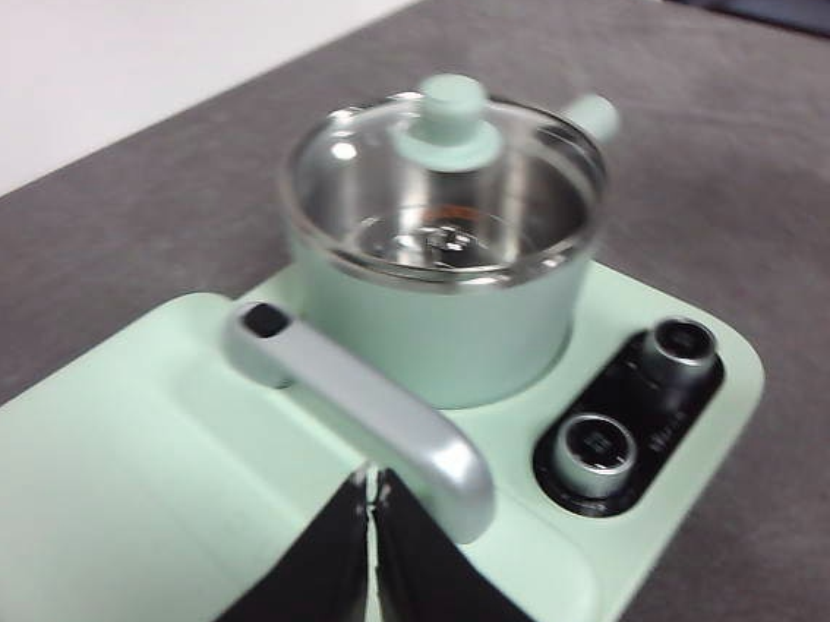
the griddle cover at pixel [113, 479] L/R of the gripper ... Left
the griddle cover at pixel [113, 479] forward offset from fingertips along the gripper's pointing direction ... 13.7 centimetres
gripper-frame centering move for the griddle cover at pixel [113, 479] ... 11.0 centimetres to the left, 8.5 centimetres down
